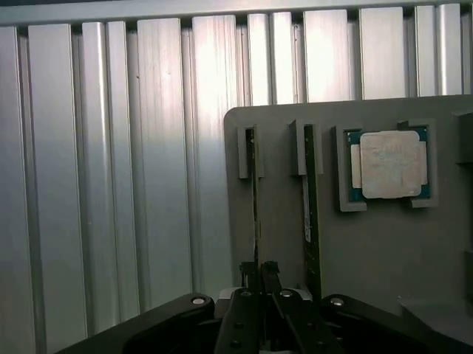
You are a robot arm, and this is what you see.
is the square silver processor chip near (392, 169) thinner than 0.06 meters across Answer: Yes.
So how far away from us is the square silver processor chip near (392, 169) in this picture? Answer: 18.9 centimeters.
